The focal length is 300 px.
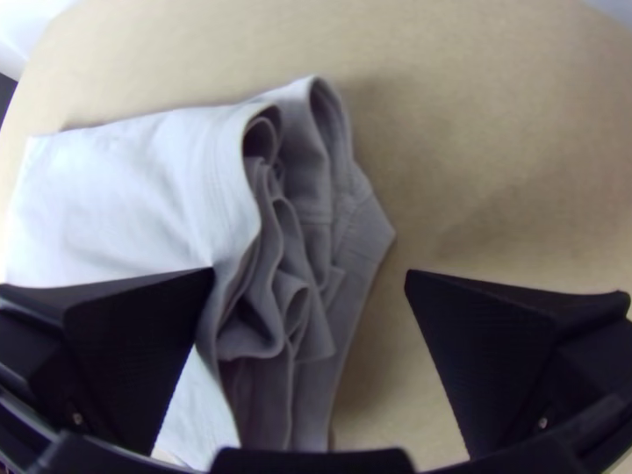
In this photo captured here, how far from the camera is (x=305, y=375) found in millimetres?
129

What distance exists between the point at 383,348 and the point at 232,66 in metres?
0.185

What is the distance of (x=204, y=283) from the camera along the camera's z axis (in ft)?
0.306

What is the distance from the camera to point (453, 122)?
0.439 feet

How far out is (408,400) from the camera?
131 mm

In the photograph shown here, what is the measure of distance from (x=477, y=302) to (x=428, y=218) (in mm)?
73

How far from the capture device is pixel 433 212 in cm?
13.4

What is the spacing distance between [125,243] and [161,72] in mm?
130

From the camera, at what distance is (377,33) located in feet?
0.476

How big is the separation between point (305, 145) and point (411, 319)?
92 millimetres

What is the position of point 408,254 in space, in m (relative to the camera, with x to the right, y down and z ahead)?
(0.043, 0.009, 0.136)

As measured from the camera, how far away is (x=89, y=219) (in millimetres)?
158

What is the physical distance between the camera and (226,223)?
98mm

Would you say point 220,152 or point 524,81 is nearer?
point 220,152

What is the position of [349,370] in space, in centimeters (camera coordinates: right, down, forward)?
(1.7, 6.7, 13.8)

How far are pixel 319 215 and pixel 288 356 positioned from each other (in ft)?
0.188

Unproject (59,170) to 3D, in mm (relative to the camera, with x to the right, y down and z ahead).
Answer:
(-203, -44, 169)

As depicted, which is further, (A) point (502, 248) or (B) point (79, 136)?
(B) point (79, 136)

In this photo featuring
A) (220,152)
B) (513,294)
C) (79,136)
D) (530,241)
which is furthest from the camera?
(79,136)

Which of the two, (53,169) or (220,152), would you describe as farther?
(53,169)

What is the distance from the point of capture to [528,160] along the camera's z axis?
12.4 cm

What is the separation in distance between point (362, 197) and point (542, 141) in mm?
107

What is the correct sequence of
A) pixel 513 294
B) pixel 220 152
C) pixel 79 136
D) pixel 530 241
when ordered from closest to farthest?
pixel 513 294 → pixel 220 152 → pixel 530 241 → pixel 79 136
